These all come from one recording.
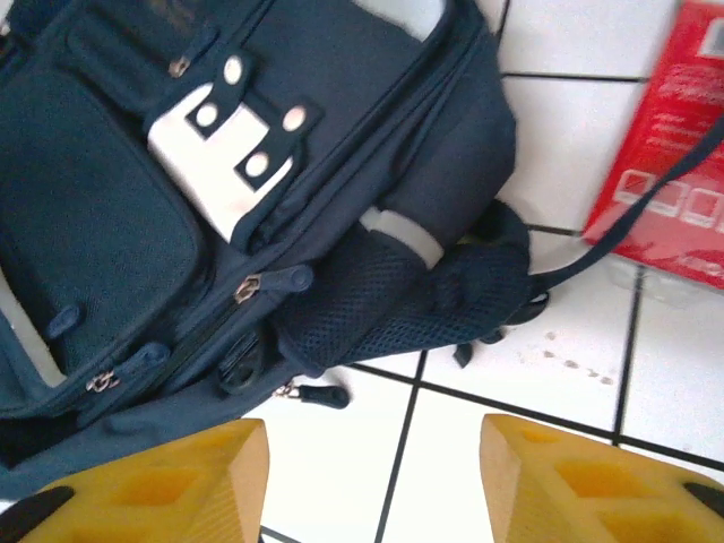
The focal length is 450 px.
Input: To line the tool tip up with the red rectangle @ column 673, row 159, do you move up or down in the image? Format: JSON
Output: {"result": "up"}
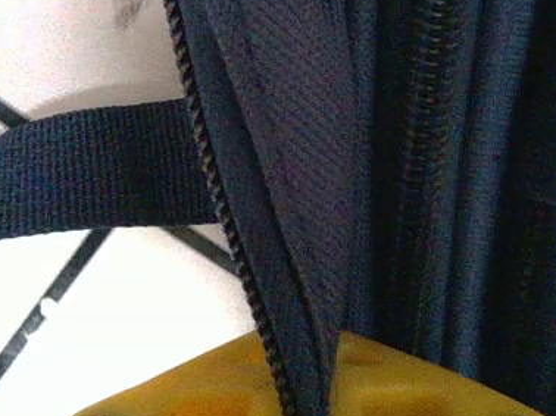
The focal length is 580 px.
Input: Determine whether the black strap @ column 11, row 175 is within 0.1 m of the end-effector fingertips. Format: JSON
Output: {"result": true}
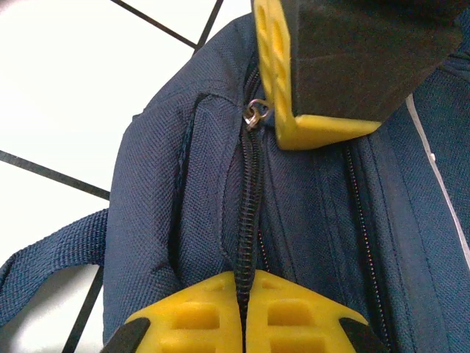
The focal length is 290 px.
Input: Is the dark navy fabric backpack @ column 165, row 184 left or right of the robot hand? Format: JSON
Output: {"result": "left"}
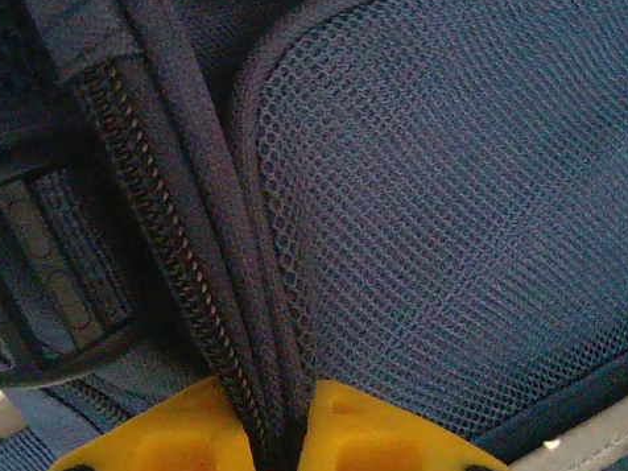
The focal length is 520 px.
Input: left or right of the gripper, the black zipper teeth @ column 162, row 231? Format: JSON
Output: {"result": "left"}
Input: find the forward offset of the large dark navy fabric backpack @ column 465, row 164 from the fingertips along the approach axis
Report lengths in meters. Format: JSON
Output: {"result_m": 0.049}
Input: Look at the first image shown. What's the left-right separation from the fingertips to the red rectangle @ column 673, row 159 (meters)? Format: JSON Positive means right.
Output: {"right_m": 0.162}
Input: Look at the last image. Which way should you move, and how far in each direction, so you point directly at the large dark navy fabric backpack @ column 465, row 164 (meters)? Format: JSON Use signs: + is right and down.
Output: {"right_m": 0.049, "down_m": -0.029}
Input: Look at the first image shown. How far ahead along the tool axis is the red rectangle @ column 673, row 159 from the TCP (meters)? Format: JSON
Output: {"result_m": 0.170}
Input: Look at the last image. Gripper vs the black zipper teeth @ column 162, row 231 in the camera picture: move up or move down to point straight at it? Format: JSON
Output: {"result": "up"}
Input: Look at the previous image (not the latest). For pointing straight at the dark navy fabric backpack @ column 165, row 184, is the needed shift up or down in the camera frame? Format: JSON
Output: {"result": "up"}
